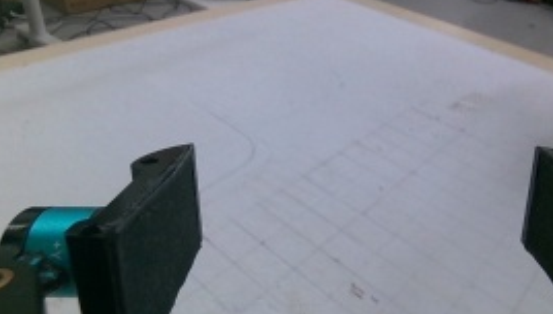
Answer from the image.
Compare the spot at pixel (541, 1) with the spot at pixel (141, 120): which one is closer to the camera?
Looks like the spot at pixel (141, 120).
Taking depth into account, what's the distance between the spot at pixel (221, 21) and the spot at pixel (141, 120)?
That's roughly 22 cm.
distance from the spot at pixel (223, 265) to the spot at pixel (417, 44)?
It's about 38 cm.
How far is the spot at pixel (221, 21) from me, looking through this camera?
51 cm.
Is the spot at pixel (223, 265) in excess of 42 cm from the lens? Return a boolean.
false
